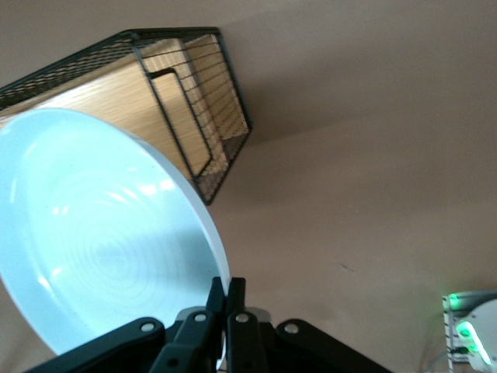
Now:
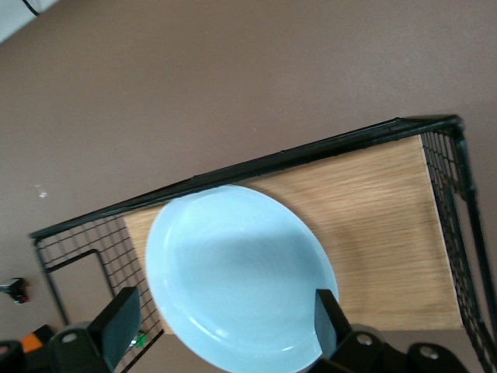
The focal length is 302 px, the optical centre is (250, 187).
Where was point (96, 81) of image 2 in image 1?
out of view
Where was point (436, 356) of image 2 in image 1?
on the gripper
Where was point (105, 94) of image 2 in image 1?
out of view
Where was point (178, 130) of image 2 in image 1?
[42, 49]
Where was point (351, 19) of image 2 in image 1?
out of view
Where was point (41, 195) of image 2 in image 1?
out of view
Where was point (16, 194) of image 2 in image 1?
out of view
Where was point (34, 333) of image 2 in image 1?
out of view
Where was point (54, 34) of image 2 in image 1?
out of view
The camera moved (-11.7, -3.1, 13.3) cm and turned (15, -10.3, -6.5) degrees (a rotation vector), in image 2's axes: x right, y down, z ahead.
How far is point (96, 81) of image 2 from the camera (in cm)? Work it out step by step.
Same point in image 1: out of view, so can't triangulate
Depth by eye: about 49.8 cm
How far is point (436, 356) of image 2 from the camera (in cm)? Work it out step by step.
Same point in image 1: it moves with the camera, so can't triangulate
Depth by eye: about 9.4 cm
